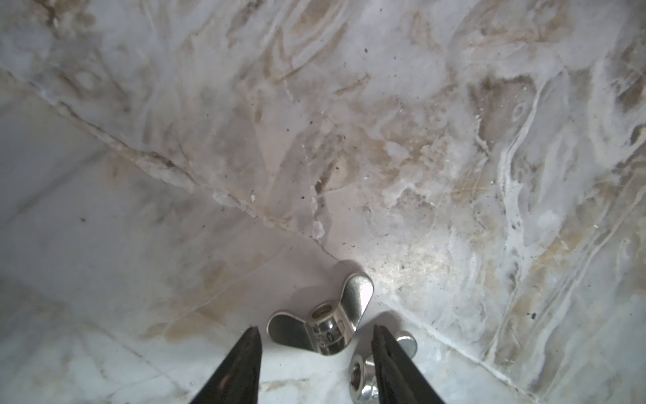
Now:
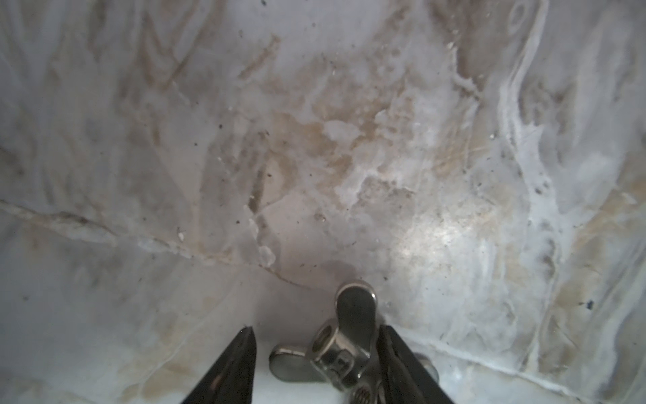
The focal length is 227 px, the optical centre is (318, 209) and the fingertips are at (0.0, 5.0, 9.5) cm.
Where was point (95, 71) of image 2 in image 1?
[226, 53]
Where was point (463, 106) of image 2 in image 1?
[477, 157]
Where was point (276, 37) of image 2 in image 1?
[368, 75]
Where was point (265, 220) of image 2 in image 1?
[325, 201]
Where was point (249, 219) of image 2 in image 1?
[313, 197]
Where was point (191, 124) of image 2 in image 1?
[289, 114]
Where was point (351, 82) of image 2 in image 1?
[411, 120]
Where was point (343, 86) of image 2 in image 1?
[405, 121]
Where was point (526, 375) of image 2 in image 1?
[485, 365]
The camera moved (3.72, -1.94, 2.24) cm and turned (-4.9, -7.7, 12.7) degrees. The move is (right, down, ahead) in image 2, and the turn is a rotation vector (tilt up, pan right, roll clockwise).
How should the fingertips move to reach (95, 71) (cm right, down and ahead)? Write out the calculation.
Same point in image 1: (226, 53)
Lens distortion: small
With the camera's turn undone = (226, 53) rotated by (4.9, 7.7, -12.7) degrees = (222, 54)
Parallax in x = 222 − 95 = 127 px
Pixels from centre = 222 − 318 = -96 px
Depth = (focal length × move right − pixels from centre × move ahead) ÷ parallax = (227 × 3.72 − (-96) × 2.24) ÷ 127 = (844.44 − (-215.04)) ÷ 127 = 1059.48 ÷ 127 = 8.3 cm
Right of the camera ≈ -8.2 cm
Down from the camera ≈ -4.8 cm
From the fingertips = (right, down, depth) − fingertips = (-8.2, -4.8, 8.3) − (0.0, 5.0, 9.5) = (-8.2, -9.8, -1.2) cm
Would the fingertips close on that exact spot? no
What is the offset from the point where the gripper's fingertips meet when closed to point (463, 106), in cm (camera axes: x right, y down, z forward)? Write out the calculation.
Same point in image 1: (477, 157)
Lens distortion: small
With the camera's turn undone = (477, 157) rotated by (4.9, 7.7, -12.7) degrees = (513, 86)
Parallax in x = 513 − 463 = 50 px
Pixels from centre = 513 − 318 = 195 px
Depth = (focal length × move right − pixels from centre × move ahead) ÷ parallax = (227 × 3.72 − 195 × 2.24) ÷ 50 = (844.44 − 436.8) ÷ 50 = 407.64 ÷ 50 = 8.2 cm
Right of the camera ≈ 5.2 cm
Down from the camera ≈ -3.5 cm
From the fingertips = (right, down, depth) − fingertips = (5.2, -3.5, 8.2) − (0.0, 5.0, 9.5) = (5.2, -8.5, -1.3) cm
Would the fingertips close on that exact spot? no
